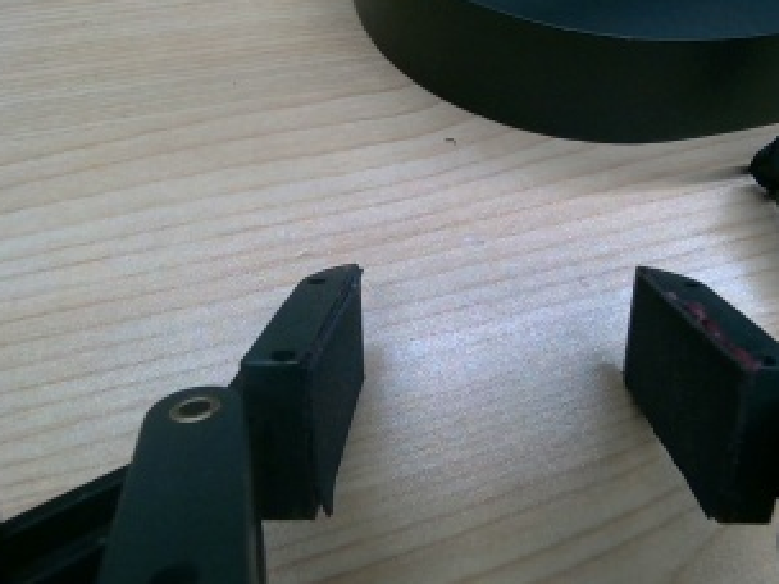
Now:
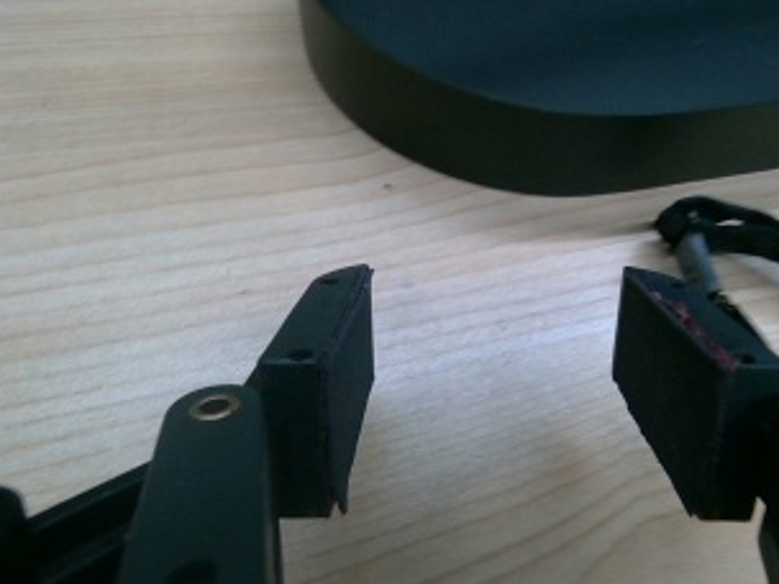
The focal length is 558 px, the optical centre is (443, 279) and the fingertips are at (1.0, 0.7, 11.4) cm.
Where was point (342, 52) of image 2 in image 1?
out of view
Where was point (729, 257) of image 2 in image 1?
out of view
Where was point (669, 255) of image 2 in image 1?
[768, 200]
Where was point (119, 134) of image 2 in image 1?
[169, 101]
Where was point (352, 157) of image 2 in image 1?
[411, 112]
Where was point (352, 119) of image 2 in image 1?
[403, 71]
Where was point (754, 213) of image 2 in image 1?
out of view
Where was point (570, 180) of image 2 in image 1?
[644, 125]
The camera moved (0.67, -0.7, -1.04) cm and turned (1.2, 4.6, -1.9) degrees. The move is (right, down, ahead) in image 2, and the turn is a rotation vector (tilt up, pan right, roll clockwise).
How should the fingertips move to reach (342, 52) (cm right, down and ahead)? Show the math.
In image 1: out of view, so can't triangulate
Depth ≈ 14.3 cm
Right of the camera = (x − centre x) × depth ÷ focal length = (342 − 443) × 14.3 ÷ 558 = -2.6 cm
Down from the camera = (y − centre y) × depth ÷ focal length = (52 − 279) × 14.3 ÷ 558 = -5.8 cm
Offset = (right, down, depth) − fingertips = (-2.6, -5.8, 14.3) − (1.0, 0.7, 11.4) = (-3.6, -6.5, 2.9) cm
Would closing now pinch that exact spot? no
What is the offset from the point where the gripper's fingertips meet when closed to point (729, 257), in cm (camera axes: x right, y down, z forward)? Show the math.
In image 1: out of view, so can't triangulate
Depth ≈ 14.7 cm
Right of the camera = (x − centre x) × depth ÷ focal length = (729 − 443) × 14.7 ÷ 558 = 7.5 cm
Down from the camera = (y − centre y) × depth ÷ focal length = (257 − 279) × 14.7 ÷ 558 = -0.6 cm
Offset = (right, down, depth) − fingertips = (7.5, -0.6, 14.7) − (1.0, 0.7, 11.4) = (6.5, -1.3, 3.3) cm
Would closing now pinch that exact spot? no
